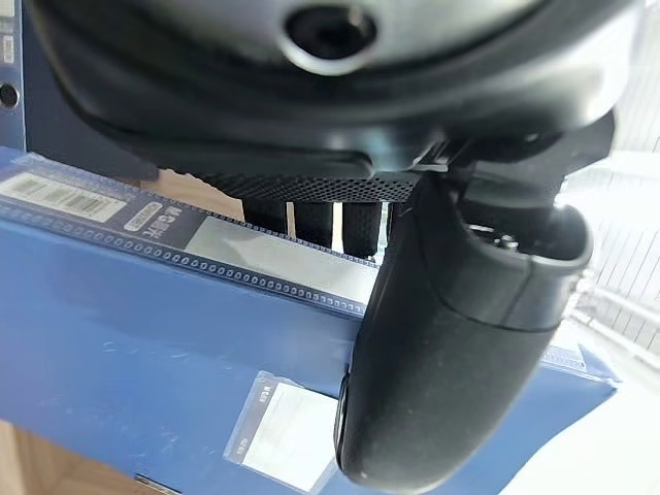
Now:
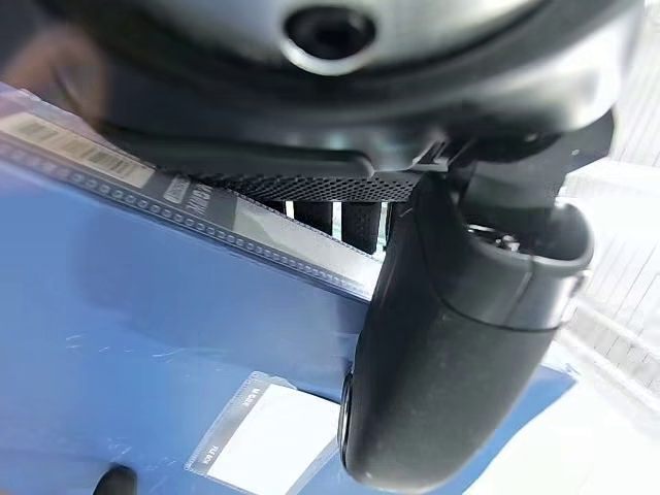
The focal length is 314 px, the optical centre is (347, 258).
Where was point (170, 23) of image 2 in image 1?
on the gripper
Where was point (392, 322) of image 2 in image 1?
on the gripper
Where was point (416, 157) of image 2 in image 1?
on the gripper
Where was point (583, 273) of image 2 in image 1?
on the gripper
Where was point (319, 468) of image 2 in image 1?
hidden
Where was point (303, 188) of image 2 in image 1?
on the gripper
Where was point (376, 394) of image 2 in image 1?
on the gripper
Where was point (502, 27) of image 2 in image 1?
on the gripper
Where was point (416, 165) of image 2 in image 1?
on the gripper
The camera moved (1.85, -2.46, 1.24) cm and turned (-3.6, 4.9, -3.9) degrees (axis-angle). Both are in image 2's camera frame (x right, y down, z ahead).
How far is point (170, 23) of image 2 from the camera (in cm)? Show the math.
Same point in image 1: it moves with the camera, so can't triangulate
Depth by eye ≈ 4.3 cm
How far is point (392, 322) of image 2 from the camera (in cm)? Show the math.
Same point in image 1: it moves with the camera, so can't triangulate
Depth by eye ≈ 6.5 cm
